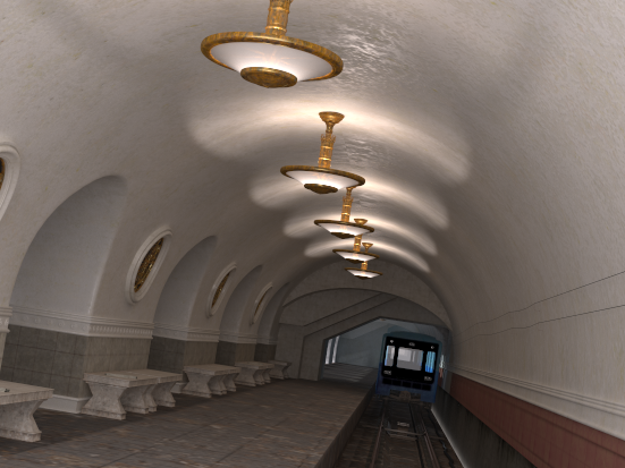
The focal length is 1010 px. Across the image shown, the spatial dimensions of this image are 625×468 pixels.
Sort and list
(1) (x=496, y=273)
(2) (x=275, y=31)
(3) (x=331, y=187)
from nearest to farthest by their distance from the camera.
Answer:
(2) (x=275, y=31), (3) (x=331, y=187), (1) (x=496, y=273)

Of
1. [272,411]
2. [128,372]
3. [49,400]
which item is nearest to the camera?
[49,400]

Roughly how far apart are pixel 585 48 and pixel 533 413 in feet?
24.4

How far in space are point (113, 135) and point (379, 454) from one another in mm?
13822

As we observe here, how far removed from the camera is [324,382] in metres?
32.8

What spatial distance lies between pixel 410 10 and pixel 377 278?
23.5m

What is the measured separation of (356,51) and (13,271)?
3961 millimetres

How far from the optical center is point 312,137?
43.7ft

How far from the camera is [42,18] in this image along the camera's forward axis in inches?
284

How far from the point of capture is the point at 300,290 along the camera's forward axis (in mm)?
31026

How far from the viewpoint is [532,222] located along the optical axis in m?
10.5

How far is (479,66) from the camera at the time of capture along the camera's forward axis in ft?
25.9

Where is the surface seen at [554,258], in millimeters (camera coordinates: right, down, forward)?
(2404, 250, 10210)

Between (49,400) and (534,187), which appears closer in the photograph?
(534,187)

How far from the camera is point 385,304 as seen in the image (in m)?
33.2

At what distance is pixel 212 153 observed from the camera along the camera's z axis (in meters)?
12.8

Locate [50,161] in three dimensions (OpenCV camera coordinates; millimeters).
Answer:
(-2477, -687, 9381)

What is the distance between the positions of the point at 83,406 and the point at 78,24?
21.3 ft

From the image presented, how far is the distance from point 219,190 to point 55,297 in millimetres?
3264

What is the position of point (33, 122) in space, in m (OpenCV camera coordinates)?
(-2.40, -0.96, 8.53)

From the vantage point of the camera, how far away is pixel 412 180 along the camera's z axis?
48.5ft

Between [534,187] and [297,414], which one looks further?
[297,414]

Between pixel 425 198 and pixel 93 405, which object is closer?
pixel 93 405
